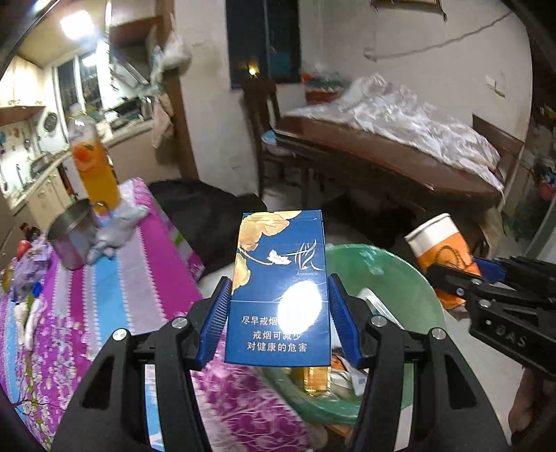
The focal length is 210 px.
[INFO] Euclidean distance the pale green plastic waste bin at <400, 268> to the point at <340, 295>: 24.2 centimetres.
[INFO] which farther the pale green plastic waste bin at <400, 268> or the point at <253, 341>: The pale green plastic waste bin at <400, 268>.
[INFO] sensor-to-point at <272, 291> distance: 11.2 centimetres.
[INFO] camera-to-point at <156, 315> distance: 23.0 centimetres.
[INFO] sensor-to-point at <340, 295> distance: 9.7 centimetres.
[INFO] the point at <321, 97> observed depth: 150.8 centimetres.
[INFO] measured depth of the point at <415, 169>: 47.5 centimetres.
